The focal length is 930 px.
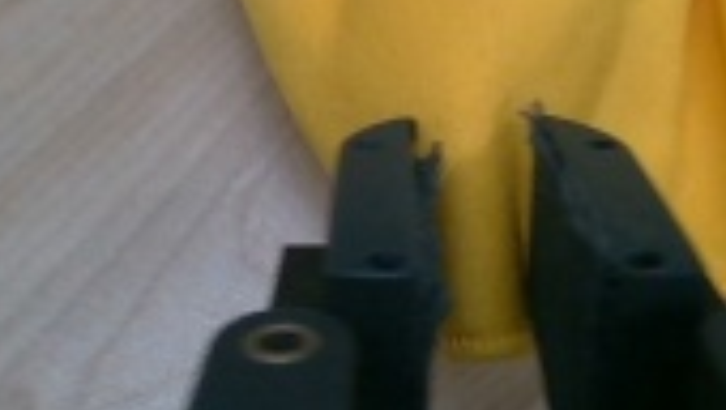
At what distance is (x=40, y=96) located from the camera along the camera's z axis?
0.458 ft

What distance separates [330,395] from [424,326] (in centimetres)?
1.4

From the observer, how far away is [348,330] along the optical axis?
0.238 ft

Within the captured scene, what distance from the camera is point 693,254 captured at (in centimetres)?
7.6

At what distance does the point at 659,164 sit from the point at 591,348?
0.134ft

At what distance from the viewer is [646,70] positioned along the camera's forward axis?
114 millimetres

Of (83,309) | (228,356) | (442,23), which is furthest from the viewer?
(83,309)

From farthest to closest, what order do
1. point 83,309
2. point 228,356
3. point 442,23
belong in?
point 83,309 → point 442,23 → point 228,356

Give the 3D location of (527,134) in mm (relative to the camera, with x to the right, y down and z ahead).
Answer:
(19, -8, 104)

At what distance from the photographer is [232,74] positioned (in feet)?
0.465

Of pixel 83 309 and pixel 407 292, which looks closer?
pixel 407 292

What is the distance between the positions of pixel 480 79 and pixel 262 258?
45mm

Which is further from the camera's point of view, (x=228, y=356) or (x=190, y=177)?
(x=190, y=177)

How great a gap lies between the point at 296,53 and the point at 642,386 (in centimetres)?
6.3

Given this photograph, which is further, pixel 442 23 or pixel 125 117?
pixel 125 117

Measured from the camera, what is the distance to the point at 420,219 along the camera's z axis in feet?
0.280

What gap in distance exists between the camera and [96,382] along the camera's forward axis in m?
0.127

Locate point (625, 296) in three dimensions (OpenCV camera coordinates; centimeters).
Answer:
(2.1, 0.7, 7.5)

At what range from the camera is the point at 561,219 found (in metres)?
0.086

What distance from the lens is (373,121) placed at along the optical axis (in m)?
0.111

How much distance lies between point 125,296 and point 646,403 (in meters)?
0.078

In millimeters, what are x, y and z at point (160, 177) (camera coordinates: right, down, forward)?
(-30, -4, 136)

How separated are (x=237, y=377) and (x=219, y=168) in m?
0.072
